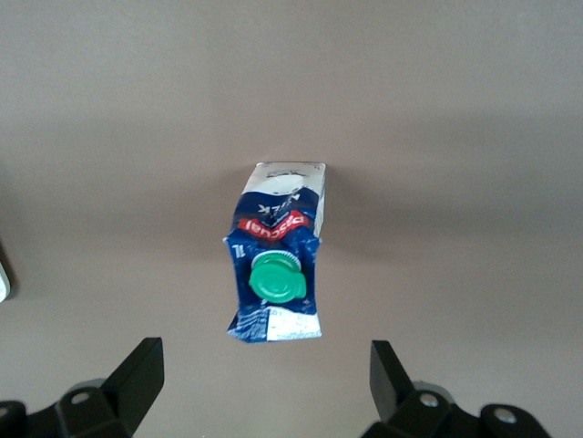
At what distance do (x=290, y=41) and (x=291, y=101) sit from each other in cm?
5.4

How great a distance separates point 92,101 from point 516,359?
60.1 cm

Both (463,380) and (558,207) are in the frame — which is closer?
(558,207)

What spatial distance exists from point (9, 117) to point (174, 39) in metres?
0.207

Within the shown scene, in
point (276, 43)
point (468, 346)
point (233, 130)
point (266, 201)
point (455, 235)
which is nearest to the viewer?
point (266, 201)

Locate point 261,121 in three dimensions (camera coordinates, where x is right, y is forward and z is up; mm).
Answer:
(-33, 362, 101)

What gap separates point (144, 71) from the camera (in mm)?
350

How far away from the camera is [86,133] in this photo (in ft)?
1.247

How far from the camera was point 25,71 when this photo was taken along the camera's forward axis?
0.358 metres

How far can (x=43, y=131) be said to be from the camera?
15.06 inches

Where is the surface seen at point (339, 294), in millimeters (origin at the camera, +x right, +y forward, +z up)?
(57, 441, -92)

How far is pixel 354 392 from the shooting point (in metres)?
0.510

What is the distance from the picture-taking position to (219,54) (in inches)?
13.32

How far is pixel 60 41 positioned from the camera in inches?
13.53

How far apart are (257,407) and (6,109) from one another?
503 millimetres

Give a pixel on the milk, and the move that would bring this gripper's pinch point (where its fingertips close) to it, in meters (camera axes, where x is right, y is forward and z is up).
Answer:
(279, 265), offset (0.002, 0.042, 0.033)

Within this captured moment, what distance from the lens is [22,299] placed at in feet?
1.583

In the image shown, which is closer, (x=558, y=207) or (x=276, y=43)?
(x=276, y=43)
